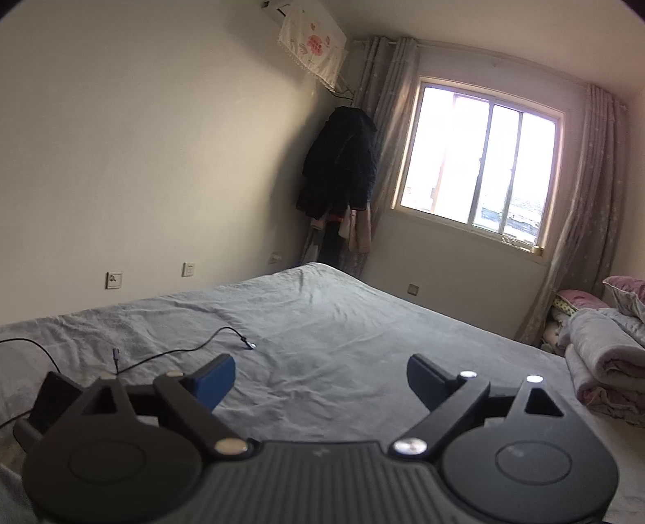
What's the distance to the spot at pixel (345,146) from the camera position?
A: 2.27 m
B: 1.00 m
C: 1.51 m
Answer:
A
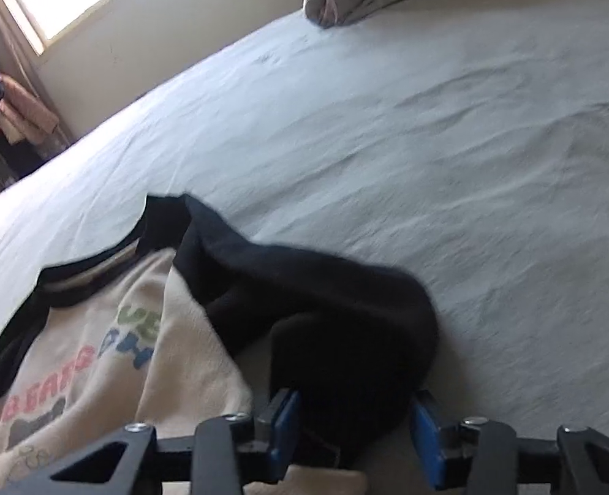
What's the distance to the spot at pixel (318,413) from the camera position?
A: 0.06 m
B: 0.03 m
C: 0.14 m
Answer:
C
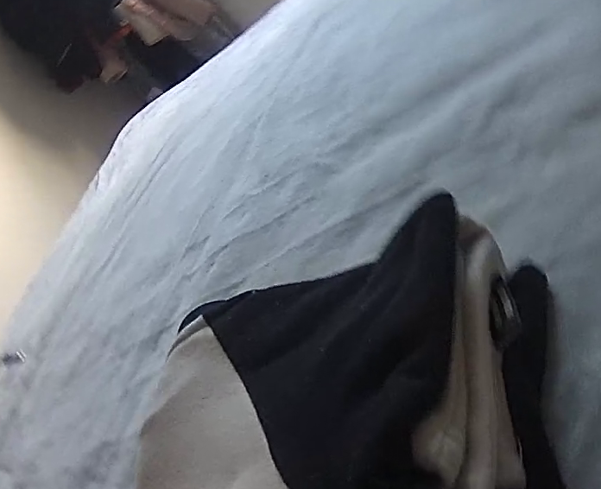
What's the distance to the spot at pixel (344,85) from the camera position?
A: 0.62 m
B: 0.31 m
Answer:
A
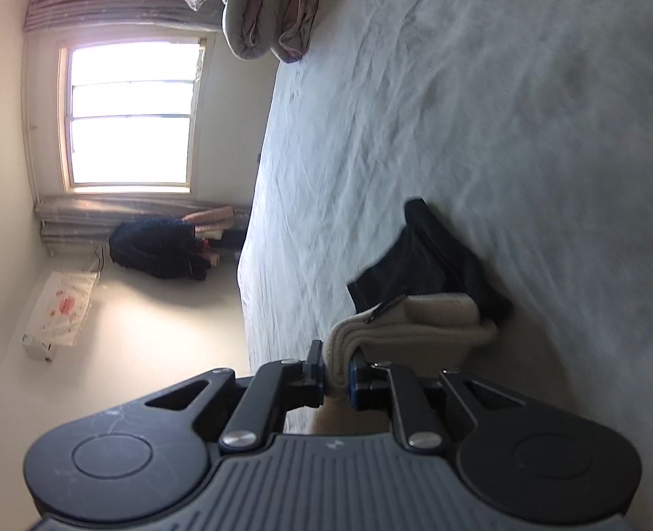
What's the distance to the spot at pixel (465,269) from the camera position?
A: 0.21 m
B: 0.36 m
C: 0.60 m
Answer:
A
